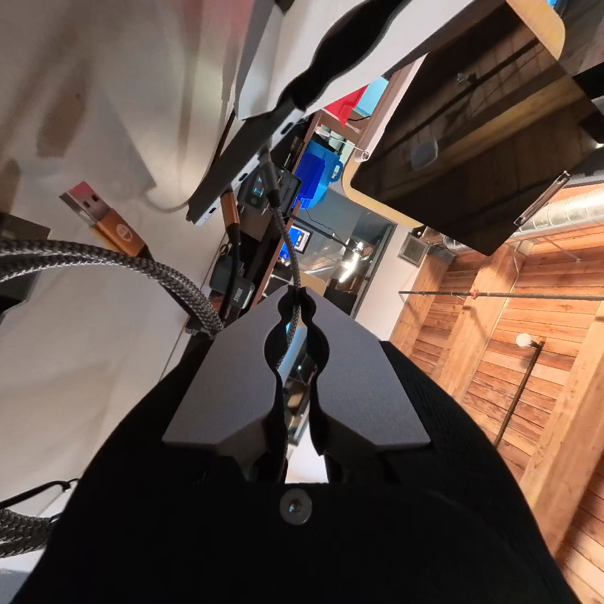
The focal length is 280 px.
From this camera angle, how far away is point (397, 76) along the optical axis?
0.43 m

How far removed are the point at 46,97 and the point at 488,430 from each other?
348.5 centimetres

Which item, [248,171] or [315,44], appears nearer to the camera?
[315,44]

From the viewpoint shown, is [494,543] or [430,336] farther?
[430,336]

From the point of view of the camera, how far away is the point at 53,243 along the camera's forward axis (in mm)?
82

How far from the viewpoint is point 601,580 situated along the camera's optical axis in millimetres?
1664

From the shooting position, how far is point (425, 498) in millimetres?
50

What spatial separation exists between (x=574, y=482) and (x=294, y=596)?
286.1cm

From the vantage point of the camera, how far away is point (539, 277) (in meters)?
2.93

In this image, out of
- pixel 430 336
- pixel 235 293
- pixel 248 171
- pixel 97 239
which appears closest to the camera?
pixel 97 239

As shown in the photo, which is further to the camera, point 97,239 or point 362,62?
point 97,239

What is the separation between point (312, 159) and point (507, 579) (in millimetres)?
2083

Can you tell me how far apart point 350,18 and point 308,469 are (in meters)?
4.90

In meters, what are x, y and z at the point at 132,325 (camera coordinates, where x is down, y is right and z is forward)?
(0.022, -0.151, 0.245)

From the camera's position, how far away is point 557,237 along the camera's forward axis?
291.7 cm

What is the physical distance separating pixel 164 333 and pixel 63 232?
28.1 cm

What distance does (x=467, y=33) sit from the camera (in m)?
0.41

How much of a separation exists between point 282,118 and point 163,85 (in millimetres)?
66

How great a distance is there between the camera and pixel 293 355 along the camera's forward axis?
4139mm

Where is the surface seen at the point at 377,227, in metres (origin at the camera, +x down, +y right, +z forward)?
(-1.110, 1.133, 4.304)

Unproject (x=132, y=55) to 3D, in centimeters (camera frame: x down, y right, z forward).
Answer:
(-9.8, -6.8, 11.5)

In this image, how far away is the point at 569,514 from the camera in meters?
1.87

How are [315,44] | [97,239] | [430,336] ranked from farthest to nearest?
[430,336]
[97,239]
[315,44]
